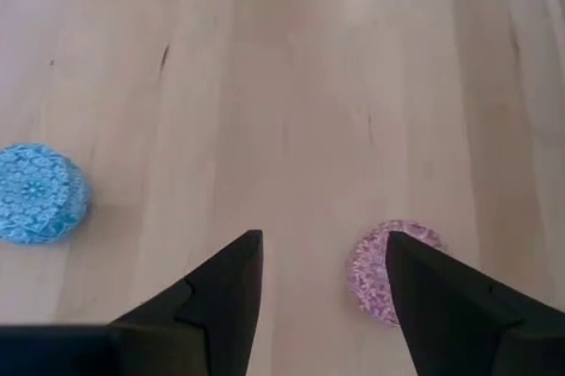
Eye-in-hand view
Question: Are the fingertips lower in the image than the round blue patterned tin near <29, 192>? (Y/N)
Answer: Y.

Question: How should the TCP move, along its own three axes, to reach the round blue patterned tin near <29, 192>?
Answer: Left by 16.9 centimeters / down by 3.1 centimeters / forward by 11.7 centimeters.

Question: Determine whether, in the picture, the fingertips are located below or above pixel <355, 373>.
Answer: Above.

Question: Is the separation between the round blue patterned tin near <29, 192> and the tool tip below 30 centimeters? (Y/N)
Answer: Y.

